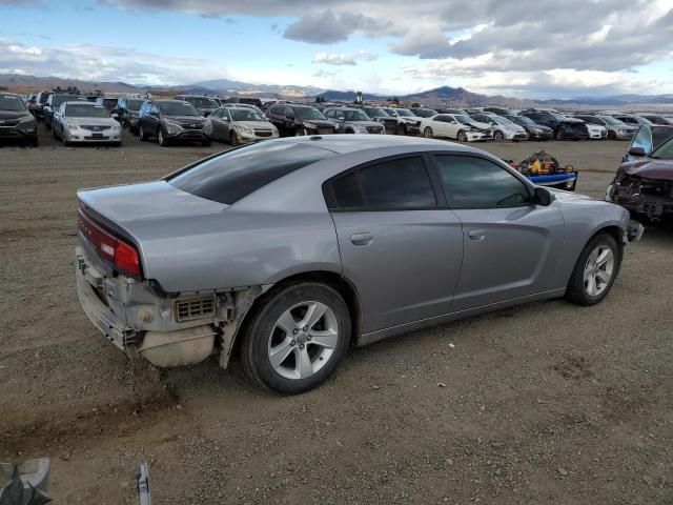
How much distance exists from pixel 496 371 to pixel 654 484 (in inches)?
48.9

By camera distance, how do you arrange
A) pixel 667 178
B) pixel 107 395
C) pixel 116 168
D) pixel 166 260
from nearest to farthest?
pixel 166 260 < pixel 107 395 < pixel 667 178 < pixel 116 168

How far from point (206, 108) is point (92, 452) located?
27696 mm

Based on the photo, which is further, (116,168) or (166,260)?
(116,168)

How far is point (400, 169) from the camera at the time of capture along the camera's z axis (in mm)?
3865

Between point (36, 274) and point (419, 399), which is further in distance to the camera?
point (36, 274)

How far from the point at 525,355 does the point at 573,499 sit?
61.4 inches

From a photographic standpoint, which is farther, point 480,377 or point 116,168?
point 116,168

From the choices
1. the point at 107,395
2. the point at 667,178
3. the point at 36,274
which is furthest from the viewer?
the point at 667,178

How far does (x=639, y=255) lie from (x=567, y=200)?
2.94m

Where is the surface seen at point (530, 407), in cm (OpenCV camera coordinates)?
(121, 97, 347)

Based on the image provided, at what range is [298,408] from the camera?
3369 mm

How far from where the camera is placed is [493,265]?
13.8ft

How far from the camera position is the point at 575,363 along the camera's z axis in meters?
4.08

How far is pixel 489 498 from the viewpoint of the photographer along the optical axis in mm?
2688

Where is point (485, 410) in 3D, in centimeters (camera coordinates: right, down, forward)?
(92, 98, 342)

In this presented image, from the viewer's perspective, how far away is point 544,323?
4.76m

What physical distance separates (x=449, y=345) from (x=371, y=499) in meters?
1.83

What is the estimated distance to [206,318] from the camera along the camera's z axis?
309 centimetres

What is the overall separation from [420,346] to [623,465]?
1632 millimetres

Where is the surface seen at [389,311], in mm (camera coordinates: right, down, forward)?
(360, 402, 3760)

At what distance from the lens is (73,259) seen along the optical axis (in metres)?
6.00

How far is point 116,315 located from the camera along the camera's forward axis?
10.3ft
